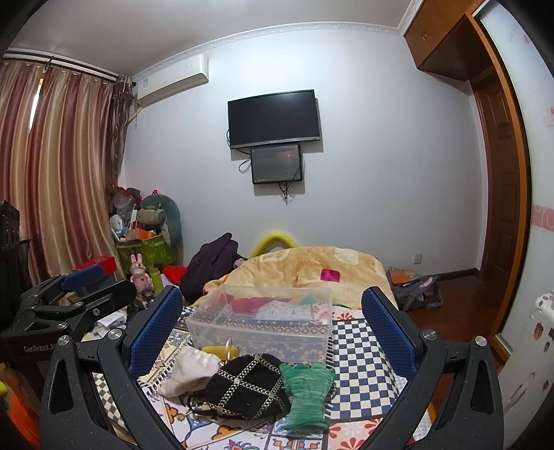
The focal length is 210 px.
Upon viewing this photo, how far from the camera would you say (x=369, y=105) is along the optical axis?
1429mm

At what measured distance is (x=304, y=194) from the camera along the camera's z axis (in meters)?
1.696

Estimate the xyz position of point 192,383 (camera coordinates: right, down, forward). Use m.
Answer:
(-0.110, 0.216, 0.229)

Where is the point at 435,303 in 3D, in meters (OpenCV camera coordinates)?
(1.270, 0.566, 1.217)

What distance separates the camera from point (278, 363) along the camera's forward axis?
0.270 meters

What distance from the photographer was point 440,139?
133.8cm

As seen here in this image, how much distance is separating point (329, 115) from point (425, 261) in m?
1.559

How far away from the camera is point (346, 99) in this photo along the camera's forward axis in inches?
57.47

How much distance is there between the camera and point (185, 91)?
169.1 centimetres

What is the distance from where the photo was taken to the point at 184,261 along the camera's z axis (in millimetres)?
2029

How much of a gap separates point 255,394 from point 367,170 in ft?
5.602

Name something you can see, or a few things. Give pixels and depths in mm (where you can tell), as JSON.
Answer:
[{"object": "white drawstring pouch", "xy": [189, 370], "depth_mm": 243}, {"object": "black chain-trimmed bag", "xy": [245, 387]}, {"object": "clear plastic box", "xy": [263, 317]}]

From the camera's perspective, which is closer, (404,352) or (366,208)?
(404,352)

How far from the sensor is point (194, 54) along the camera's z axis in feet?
5.126

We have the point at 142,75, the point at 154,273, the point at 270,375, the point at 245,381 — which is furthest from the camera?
the point at 142,75

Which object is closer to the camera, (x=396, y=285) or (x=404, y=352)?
(x=404, y=352)

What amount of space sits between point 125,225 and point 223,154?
45.49 inches

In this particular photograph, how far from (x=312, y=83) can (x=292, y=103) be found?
0.972ft
